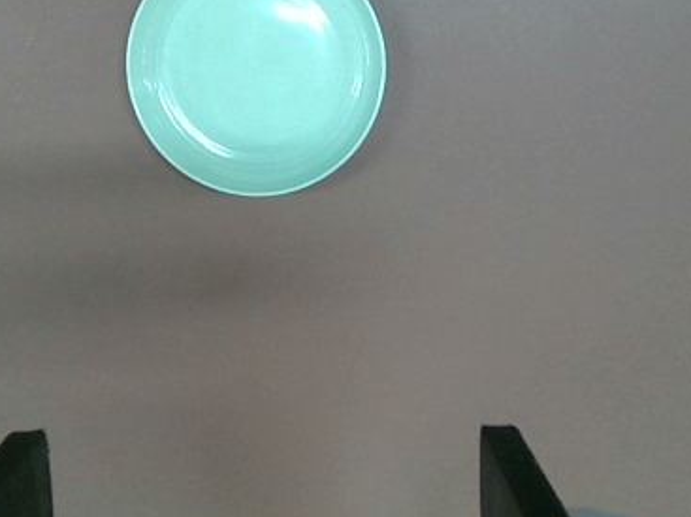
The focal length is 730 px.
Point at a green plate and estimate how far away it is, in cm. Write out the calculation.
Pixel: (253, 66)
Endpoints: (127, 65), (386, 65)
Size in the image = 386 - 127 = 259 px
True size ≈ 19.9 cm
Depth = focal length · true size / size in the image = 730 · 19.9 / 259 = 56.1 cm
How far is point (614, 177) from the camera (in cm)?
58.7
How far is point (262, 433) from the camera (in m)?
0.64
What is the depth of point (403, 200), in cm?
59.6
